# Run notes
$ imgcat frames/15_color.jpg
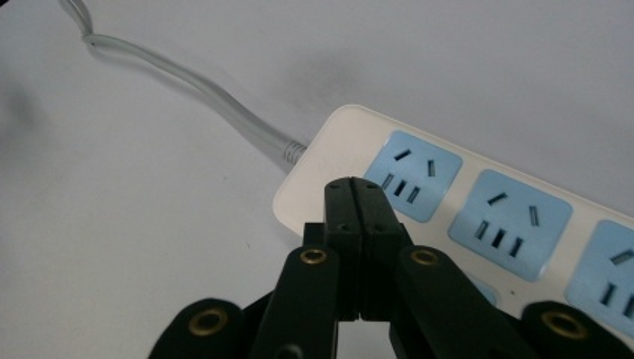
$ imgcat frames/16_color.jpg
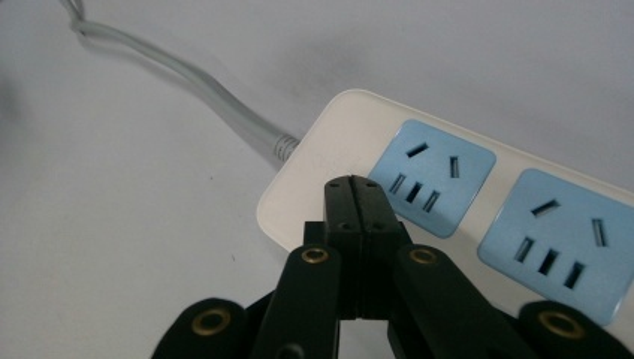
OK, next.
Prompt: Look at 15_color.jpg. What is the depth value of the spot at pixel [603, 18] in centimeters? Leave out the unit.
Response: 16.6

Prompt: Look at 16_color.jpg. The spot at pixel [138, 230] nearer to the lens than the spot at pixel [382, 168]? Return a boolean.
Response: false

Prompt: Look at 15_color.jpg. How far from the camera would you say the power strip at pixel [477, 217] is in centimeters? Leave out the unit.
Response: 12.6

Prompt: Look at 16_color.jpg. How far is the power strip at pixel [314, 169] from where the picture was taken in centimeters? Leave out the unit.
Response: 12.2

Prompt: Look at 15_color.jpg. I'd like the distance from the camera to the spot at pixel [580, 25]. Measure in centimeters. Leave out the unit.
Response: 16.9

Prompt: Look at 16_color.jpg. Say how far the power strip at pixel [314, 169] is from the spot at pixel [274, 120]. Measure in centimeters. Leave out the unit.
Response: 6.4

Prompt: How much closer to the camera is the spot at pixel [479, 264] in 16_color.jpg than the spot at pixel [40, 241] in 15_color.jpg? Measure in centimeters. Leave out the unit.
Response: 13.2

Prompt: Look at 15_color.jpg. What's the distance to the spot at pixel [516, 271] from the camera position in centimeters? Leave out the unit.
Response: 11.6

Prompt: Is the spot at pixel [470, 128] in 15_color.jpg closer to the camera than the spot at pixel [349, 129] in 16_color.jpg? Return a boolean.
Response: false

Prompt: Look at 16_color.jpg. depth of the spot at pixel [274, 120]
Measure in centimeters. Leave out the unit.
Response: 17.6

